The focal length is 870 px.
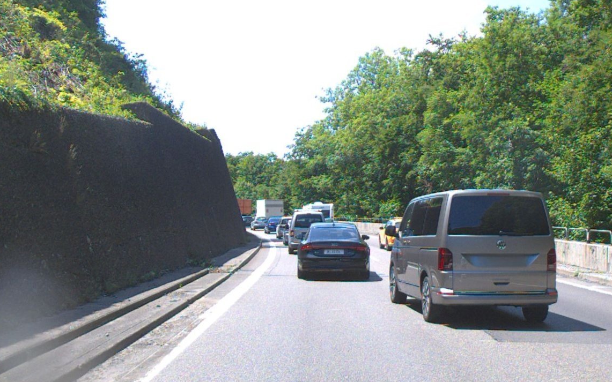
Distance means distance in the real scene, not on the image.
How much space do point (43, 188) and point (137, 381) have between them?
5.41 m

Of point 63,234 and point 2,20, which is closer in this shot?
point 63,234

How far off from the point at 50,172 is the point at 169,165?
39.3 feet

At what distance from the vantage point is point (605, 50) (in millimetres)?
30983

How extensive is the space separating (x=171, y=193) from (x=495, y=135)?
86.8 feet

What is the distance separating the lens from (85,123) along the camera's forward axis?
657 inches

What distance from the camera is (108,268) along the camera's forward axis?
15173 mm

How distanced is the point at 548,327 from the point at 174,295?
275 inches

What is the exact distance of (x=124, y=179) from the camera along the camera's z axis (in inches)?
732

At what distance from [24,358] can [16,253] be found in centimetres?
263

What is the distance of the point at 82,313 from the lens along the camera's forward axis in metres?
11.8

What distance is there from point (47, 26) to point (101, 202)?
23.5 metres

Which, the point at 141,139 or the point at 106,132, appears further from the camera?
the point at 141,139

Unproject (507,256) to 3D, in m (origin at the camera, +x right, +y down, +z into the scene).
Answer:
(2.80, 0.87, 11.93)

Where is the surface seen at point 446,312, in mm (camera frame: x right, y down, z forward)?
(2022, 1668, 12340)

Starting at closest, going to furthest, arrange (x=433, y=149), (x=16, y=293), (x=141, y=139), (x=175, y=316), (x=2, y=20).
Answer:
(x=16, y=293)
(x=175, y=316)
(x=141, y=139)
(x=2, y=20)
(x=433, y=149)

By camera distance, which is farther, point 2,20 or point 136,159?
point 2,20

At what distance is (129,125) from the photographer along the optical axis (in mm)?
21019

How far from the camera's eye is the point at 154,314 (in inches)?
504

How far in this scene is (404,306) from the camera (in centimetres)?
1518

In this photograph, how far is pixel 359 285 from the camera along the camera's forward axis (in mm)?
19397

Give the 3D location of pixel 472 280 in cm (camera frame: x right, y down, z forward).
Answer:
(229, 117, 1181)

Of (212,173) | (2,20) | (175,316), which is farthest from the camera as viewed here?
(212,173)
